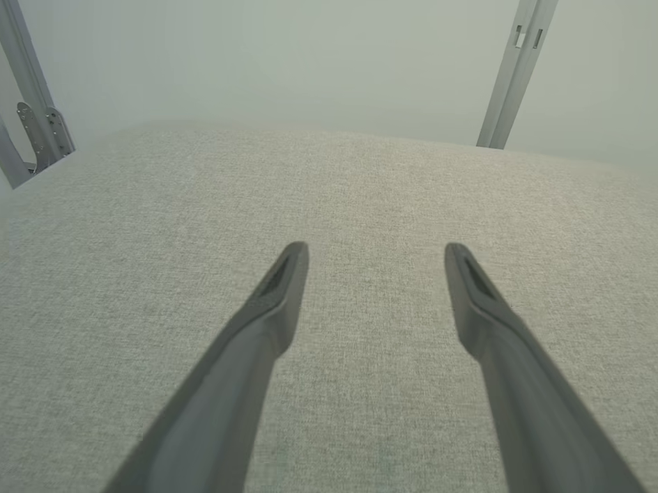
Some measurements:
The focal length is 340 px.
> Answer this for the image: point <156, 290> closer to the camera than the bracket at pixel <35, 133>? Return a boolean.
true
> I need the actual distance from point <649, 320> to the bracket at pixel <35, 133>, not the on-screen one. A rough figure will do.
999 mm
> Check whether point <56, 326> lies at a greater depth than point <479, 416>. Return a boolean.
true
> Depth estimate for point <34, 33>, please. A rough figure will do.
617 mm
> Checking: how far is point <557, 230> from my camera right now? A rough figure will do.
270 mm
> What is the true 3D distance from point <479, 416> to point <156, 290>? A rough figure will do.
192 mm
